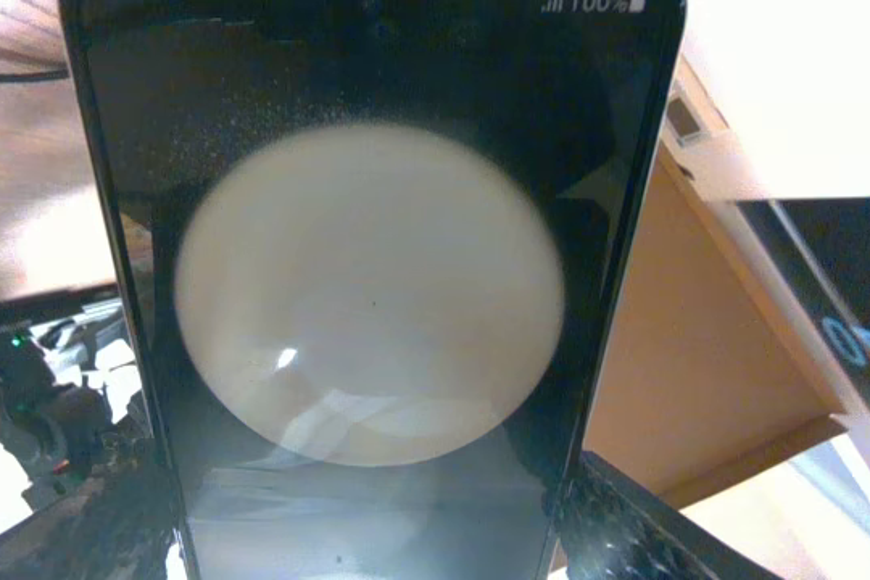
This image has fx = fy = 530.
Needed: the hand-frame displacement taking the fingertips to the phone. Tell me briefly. You'd move 0.0 in right, 2.3 in up and 0.0 in back.
